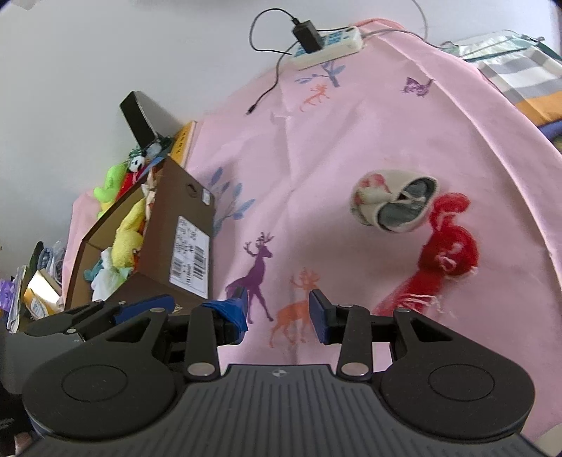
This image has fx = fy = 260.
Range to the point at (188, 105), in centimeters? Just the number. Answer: 64.0
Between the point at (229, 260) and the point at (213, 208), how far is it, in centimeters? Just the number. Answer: 11.1
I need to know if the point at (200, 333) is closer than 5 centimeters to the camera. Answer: No
